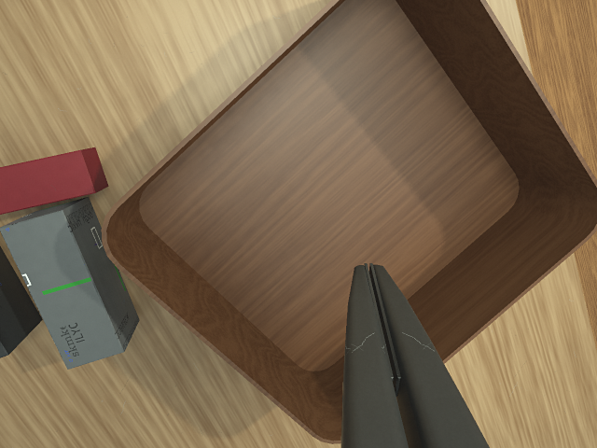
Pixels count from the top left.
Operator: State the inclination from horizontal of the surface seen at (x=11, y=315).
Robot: 90°.
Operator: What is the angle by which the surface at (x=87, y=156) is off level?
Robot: 89°.
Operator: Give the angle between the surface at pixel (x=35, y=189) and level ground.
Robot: 0°.
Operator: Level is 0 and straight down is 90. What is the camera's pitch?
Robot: 73°.
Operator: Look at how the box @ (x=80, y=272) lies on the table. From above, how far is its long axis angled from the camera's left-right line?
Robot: 75°.
